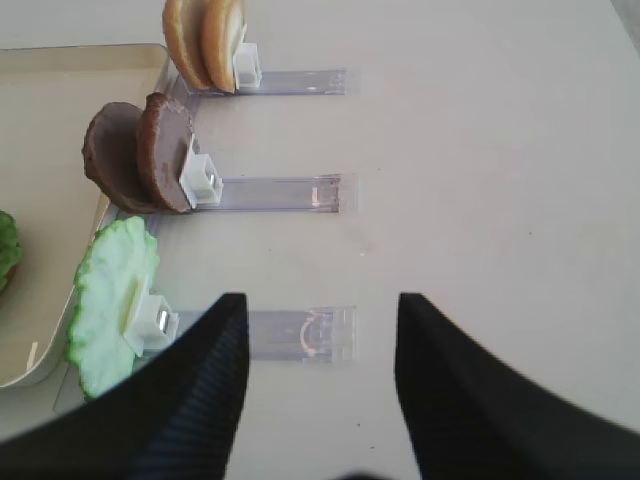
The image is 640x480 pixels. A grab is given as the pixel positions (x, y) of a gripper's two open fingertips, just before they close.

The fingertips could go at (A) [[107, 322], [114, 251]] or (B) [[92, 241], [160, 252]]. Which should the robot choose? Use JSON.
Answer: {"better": "B", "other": "too_narrow"}

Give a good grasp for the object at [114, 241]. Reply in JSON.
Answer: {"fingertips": [[81, 244], [164, 265]]}

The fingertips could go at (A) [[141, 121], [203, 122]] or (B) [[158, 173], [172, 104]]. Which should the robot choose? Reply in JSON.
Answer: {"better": "A", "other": "slips"}

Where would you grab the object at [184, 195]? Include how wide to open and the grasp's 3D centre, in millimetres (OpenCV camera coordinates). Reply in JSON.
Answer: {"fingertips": [[124, 142], [204, 144]], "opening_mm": 62, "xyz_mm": [-118, -60, 364]}

